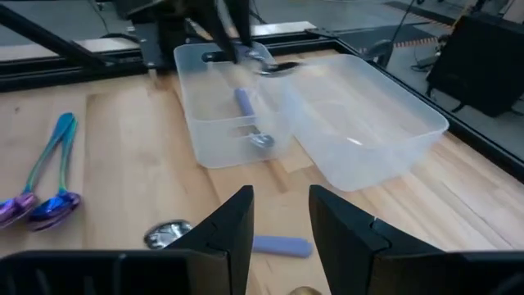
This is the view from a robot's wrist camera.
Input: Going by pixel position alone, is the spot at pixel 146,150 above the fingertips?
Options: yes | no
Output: yes
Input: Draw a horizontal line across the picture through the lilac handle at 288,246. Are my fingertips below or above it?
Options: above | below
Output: above
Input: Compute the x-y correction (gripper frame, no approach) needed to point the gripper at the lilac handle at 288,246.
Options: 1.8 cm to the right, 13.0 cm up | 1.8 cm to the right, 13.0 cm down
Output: 1.8 cm to the right, 13.0 cm down
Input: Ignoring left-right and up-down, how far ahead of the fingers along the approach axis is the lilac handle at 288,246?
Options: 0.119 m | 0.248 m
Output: 0.119 m
